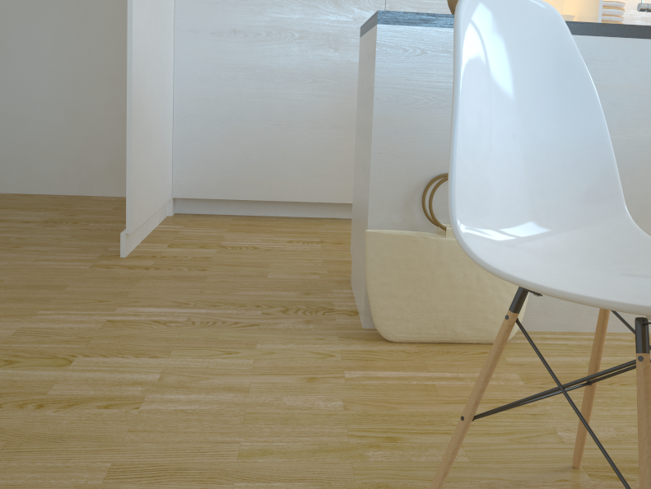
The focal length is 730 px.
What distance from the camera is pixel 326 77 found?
383cm

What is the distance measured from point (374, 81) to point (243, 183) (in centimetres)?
195

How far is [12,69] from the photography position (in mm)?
4352

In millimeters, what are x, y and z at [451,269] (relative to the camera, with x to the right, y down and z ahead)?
(357, 71, 2060)

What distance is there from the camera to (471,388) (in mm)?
1822

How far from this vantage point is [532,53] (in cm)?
125

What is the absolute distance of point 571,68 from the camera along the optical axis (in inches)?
50.3

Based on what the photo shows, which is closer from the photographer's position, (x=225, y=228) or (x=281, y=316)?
(x=281, y=316)

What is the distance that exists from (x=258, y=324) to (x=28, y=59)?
293 cm

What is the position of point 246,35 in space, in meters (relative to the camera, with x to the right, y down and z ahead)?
(-0.42, -1.10, 3.77)

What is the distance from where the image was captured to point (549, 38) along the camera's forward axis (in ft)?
4.15

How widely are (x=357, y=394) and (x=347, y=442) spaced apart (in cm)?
24

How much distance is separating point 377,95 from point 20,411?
47.8 inches

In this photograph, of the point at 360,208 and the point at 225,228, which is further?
the point at 225,228

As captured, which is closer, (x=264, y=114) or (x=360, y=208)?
(x=360, y=208)

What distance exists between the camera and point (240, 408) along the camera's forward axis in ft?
5.52

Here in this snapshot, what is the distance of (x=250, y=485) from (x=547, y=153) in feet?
2.63

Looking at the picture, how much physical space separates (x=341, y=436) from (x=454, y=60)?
2.74 feet

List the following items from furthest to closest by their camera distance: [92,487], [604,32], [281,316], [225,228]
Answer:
[225,228], [281,316], [604,32], [92,487]

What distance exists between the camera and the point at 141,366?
1.90 metres

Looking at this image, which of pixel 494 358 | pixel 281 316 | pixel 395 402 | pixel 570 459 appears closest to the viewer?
pixel 494 358

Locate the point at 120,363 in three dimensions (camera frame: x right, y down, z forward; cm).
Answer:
(-52, 30, 192)

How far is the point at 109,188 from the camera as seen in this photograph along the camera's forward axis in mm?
4525
